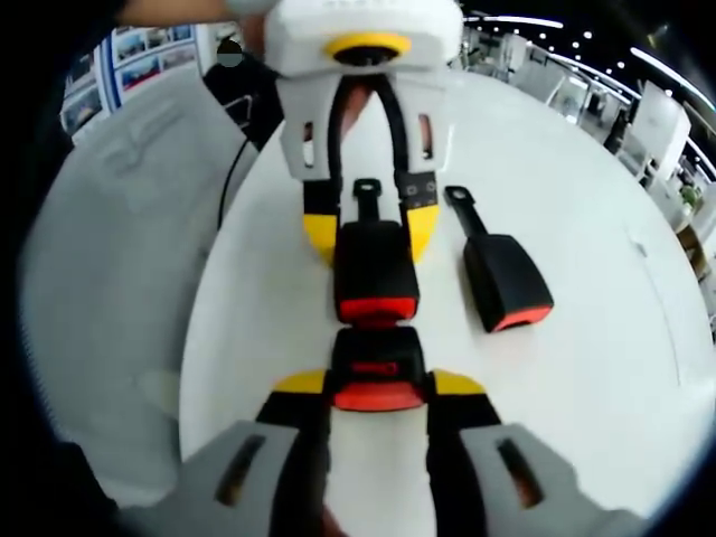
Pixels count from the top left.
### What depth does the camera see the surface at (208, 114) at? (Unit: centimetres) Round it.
20 centimetres

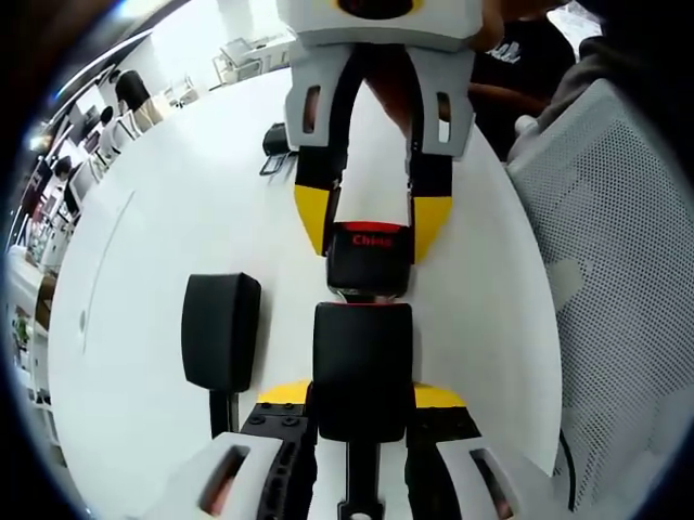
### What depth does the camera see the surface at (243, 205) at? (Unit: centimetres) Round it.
18 centimetres

